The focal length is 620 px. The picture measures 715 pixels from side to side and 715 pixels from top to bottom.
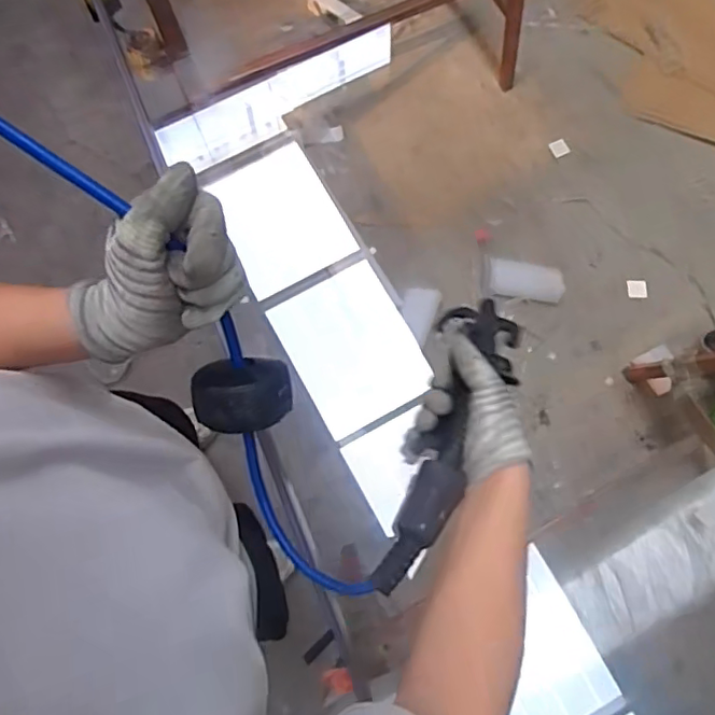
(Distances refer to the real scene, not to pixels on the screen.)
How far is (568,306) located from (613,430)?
1.101 ft

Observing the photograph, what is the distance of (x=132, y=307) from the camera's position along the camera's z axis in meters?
0.354

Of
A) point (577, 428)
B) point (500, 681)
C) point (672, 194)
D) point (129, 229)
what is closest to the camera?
point (129, 229)

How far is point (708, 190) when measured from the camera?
1.660 meters

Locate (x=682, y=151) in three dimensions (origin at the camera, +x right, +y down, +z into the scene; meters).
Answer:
(0.901, -0.572, 1.706)

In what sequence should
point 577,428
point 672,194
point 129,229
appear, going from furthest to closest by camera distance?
point 672,194, point 577,428, point 129,229

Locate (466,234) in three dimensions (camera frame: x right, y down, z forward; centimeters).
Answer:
(29.3, -33.1, 165.0)

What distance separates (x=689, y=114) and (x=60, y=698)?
1.995 metres

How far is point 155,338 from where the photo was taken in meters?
0.380

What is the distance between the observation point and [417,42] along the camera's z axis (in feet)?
6.027

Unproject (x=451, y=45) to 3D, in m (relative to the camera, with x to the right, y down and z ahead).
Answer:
(0.279, -0.923, 1.821)

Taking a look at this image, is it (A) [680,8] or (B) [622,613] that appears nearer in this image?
(B) [622,613]

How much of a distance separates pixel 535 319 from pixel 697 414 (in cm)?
44.7

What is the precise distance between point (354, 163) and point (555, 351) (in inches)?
28.48

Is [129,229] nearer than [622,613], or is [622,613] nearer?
[129,229]

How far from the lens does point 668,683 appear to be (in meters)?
1.429

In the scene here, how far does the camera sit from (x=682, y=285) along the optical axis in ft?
5.071

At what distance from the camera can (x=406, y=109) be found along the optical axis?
5.778 ft

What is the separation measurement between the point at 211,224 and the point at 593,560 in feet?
1.509

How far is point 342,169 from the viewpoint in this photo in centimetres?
165.4

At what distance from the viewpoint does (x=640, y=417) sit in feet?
4.779

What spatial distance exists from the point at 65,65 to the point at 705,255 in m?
1.785

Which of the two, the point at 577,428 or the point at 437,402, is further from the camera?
the point at 577,428
